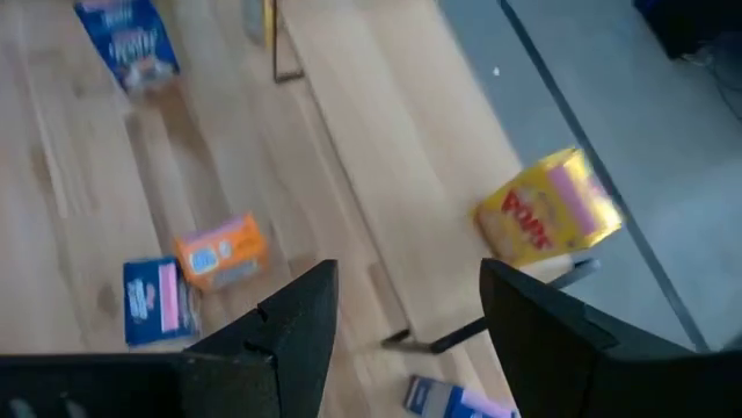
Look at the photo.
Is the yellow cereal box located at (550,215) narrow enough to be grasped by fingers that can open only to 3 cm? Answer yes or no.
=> no
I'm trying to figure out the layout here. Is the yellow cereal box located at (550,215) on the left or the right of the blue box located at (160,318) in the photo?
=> right
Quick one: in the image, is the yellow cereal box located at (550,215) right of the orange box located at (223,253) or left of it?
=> right
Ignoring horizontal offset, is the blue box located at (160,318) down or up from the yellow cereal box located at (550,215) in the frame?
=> down
